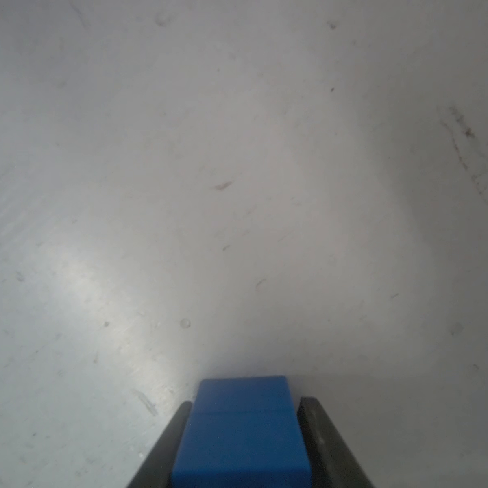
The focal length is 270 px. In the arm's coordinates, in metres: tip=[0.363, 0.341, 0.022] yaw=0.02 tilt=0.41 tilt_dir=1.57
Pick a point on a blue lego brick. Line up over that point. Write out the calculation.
Blue lego brick: pixel (242, 430)
Spot straight below the gripper: (233, 407)
Error right in the image ≈ 0.001 m
Error up in the image ≈ 0.007 m (measured in the arm's xy plane; from this camera angle, the point appears below the landing spot)
Image right, in the arm's axes = (cos(yaw), sin(yaw)) = (cos(0.02), sin(0.02)) = (1.000, 0.020)
Image up, in the arm's axes = (-sin(yaw), cos(yaw)) = (-0.020, 1.000)
Move = error right × image right + error up × image up = 0.001 × (1.000, 0.020) + 0.007 × (-0.020, 1.000) = (0.001, 0.007) m
New position = tip + move = (0.363, 0.341) + (0.001, 0.007) = (0.364, 0.348) m
Length of the move = √(0.001² + 0.007²) = 0.007 m
Already lined up (within 0.02 m)? 0.007 < 0.02, so yes
